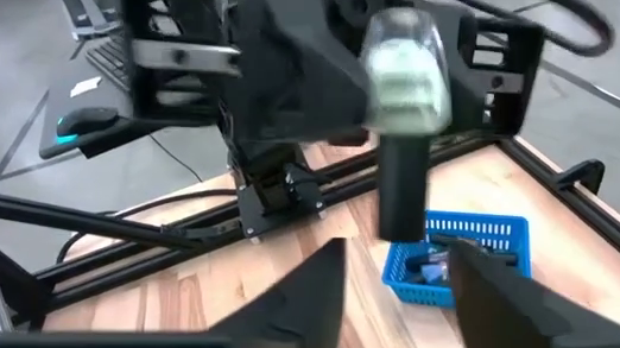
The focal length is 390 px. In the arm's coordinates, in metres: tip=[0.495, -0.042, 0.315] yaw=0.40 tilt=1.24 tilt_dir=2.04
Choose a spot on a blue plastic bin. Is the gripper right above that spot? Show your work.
Blue plastic bin: pixel (499, 231)
Going straight down, the gripper lands: below the image
Gap right in the image ≈ 0.104 m
Gap up in the image ≈ 0.251 m
Image right, in the arm's axes = (cos(yaw), sin(yaw)) = (cos(0.40), sin(0.40)) = (0.921, 0.389)
Image up, in the arm's axes = (-sin(yaw), cos(yaw)) = (-0.389, 0.921)
Move = gap right × image right + gap up × image up = 0.104 × (0.921, 0.389) + 0.251 × (-0.389, 0.921) = (-0.002, 0.272) m
New position = tip + move = (0.495, -0.042) + (-0.002, 0.272) = (0.493, 0.230) m
Distance to move = √((-0.002)² + 0.272²) = 0.272 m
Lined up (within 0.02 m)? 0.272 ≥ 0.02, so no
